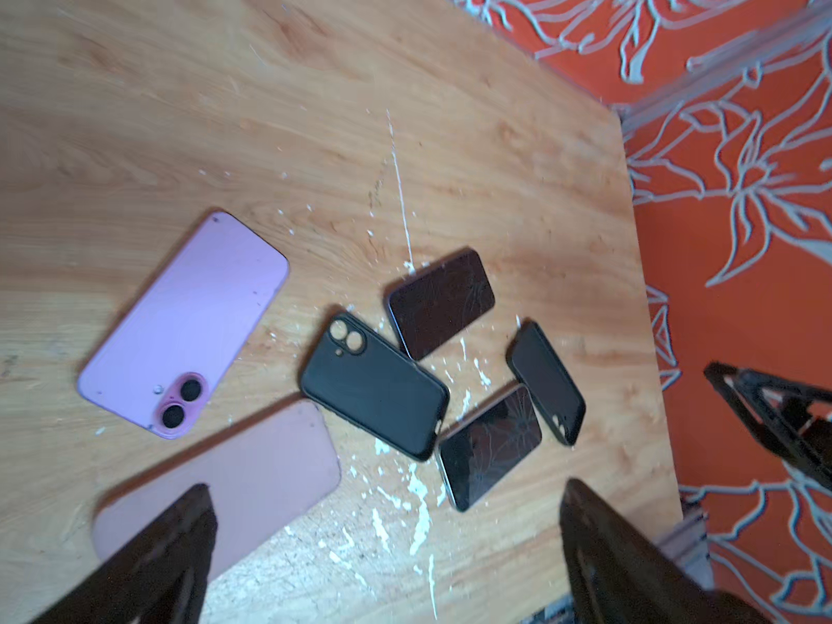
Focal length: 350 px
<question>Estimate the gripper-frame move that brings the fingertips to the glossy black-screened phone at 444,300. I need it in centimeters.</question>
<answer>Right 7 centimeters, down 8 centimeters, forward 27 centimeters</answer>
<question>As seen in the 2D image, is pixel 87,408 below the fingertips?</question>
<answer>No</answer>
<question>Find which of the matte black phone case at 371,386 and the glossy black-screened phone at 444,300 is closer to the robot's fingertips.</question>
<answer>The matte black phone case</answer>
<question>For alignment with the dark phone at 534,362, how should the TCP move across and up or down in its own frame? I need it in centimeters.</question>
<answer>Right 20 centimeters, down 18 centimeters</answer>
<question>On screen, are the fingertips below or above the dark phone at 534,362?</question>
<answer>Below</answer>
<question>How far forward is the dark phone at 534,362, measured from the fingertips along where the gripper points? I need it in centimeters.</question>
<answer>About 30 centimeters</answer>
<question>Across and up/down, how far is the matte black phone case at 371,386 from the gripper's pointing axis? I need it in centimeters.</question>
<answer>Left 1 centimeter, down 12 centimeters</answer>
